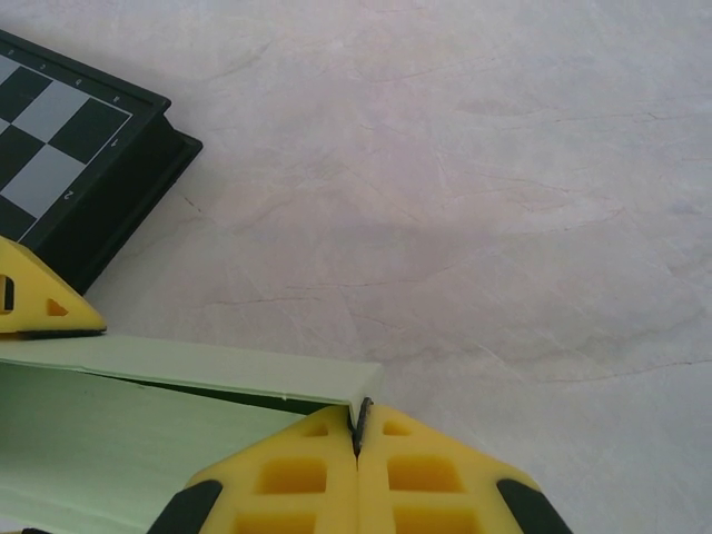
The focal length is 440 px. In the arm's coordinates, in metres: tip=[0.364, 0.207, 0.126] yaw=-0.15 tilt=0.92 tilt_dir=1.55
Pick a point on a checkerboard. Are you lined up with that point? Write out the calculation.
Checkerboard: pixel (56, 127)
Going straight down, the gripper lands at: (401, 457)
Gap right in the picture ≈ -0.201 m
Gap up in the picture ≈ 0.189 m
Picture right, in the arm's axes = (cos(yaw), sin(yaw)) = (cos(-0.15), sin(-0.15)) = (0.989, -0.149)
Picture up, in the arm's axes = (-sin(yaw), cos(yaw)) = (0.149, 0.989)
Move = gap right * picture right + gap up * picture up = -0.201 * (0.989, -0.149) + 0.189 * (0.149, 0.989) = (-0.171, 0.217) m
New position = tip + move = (0.364, 0.207) + (-0.171, 0.217) = (0.193, 0.424) m
Distance to move = sqrt((-0.171)^2 + 0.217^2) = 0.276 m
Lined up (within 0.02 m)? 0.276 >= 0.02, so no
